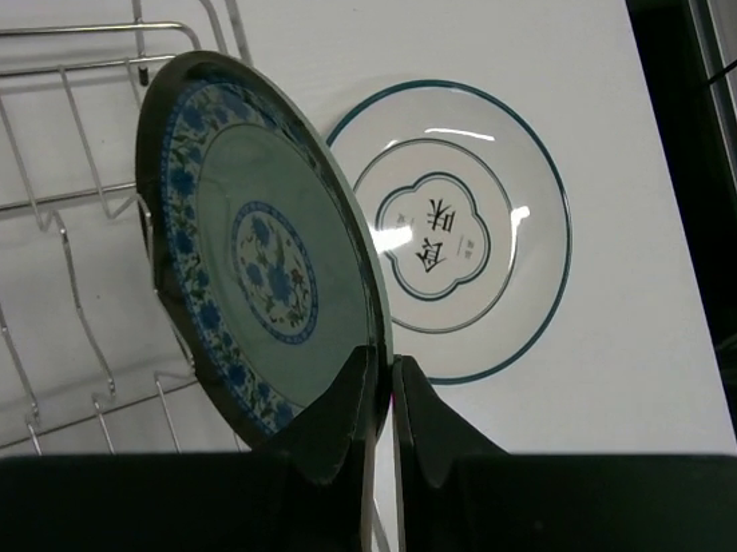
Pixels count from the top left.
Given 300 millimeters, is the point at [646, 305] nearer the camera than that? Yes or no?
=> no
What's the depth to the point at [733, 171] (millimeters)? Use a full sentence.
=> Looking through the camera, the point at [733, 171] is about 596 millimeters away.
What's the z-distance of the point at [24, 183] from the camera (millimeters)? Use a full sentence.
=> The camera sees the point at [24, 183] at a depth of 278 millimeters.
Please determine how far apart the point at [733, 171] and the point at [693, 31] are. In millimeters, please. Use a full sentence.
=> The point at [733, 171] and the point at [693, 31] are 168 millimeters apart.
